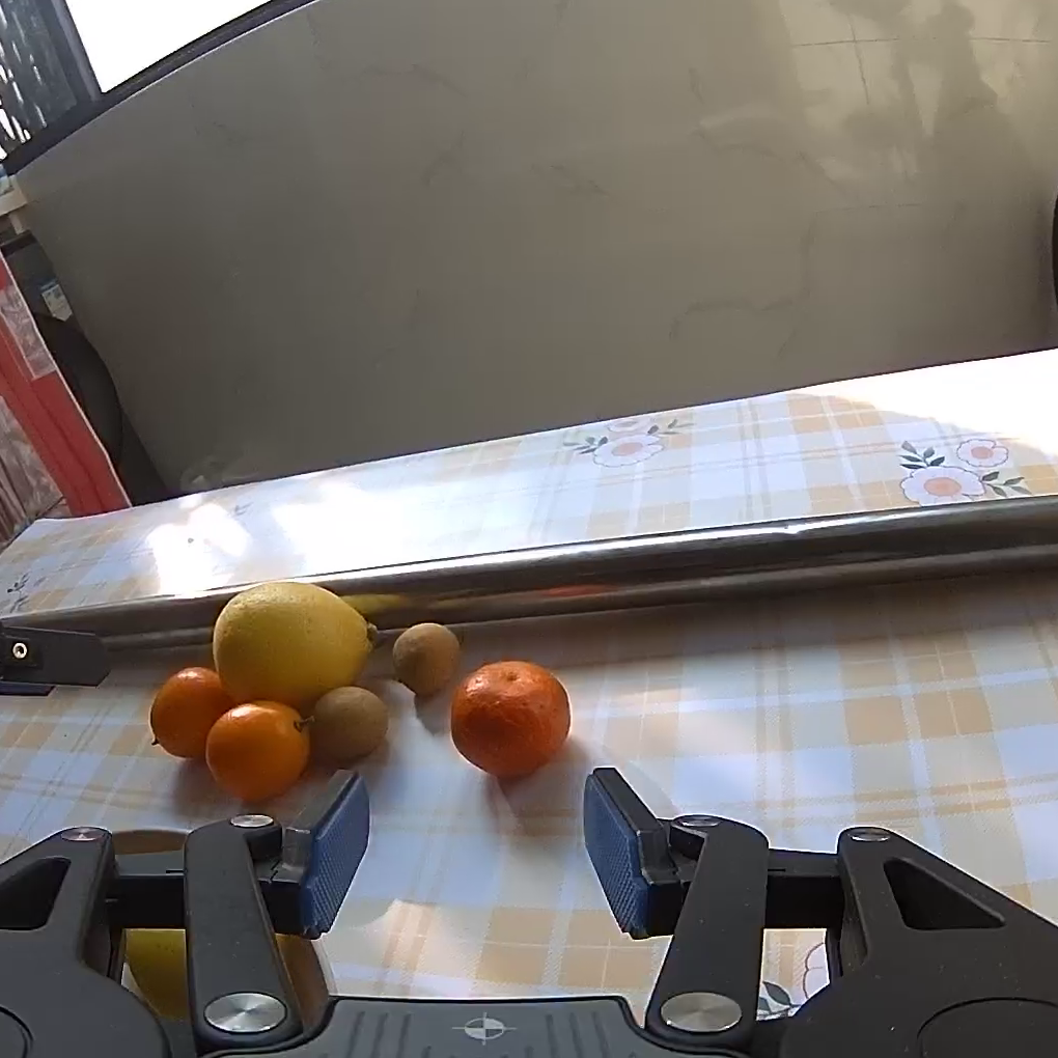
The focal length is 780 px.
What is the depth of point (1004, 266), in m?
1.047
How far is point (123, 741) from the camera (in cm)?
34.4
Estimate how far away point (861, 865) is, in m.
0.078
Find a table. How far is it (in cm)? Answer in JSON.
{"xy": [979, 742], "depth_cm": 20.0}
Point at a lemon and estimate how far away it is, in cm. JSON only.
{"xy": [286, 643], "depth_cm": 28.6}
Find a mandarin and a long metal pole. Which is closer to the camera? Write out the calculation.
Mandarin: pixel (510, 717), depth ≈ 24.2 cm
Long metal pole: pixel (719, 559), depth ≈ 27.6 cm
Comparison: 24.2 < 27.6
Closer: mandarin
